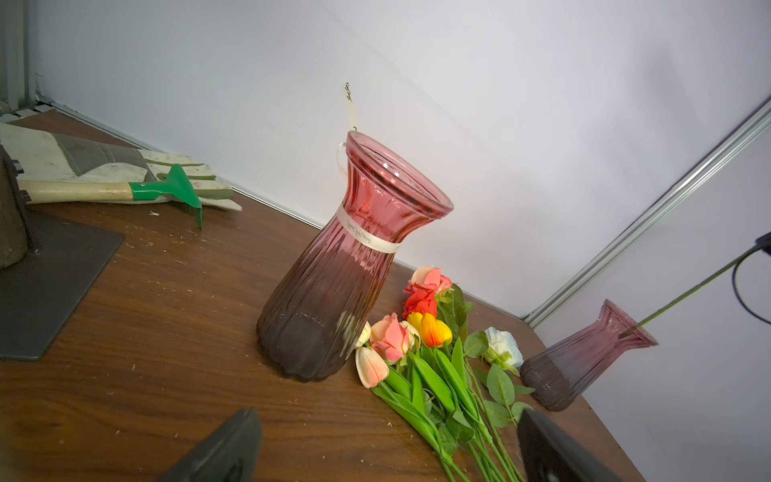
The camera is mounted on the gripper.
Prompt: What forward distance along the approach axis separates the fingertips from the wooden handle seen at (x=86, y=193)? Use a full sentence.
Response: Ignoring sideways offset, the wooden handle seen at (x=86, y=193) is ahead of the fingertips along the gripper's pointing direction by 21.5 cm.

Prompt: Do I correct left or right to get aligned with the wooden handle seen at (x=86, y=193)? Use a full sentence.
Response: The wooden handle seen at (x=86, y=193) lies to the gripper's left.

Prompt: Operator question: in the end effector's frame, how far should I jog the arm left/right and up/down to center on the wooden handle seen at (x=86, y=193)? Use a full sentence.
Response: Aligning the claw with the wooden handle seen at (x=86, y=193) in the gripper frame takes 30.6 cm to the left and 2.3 cm up.

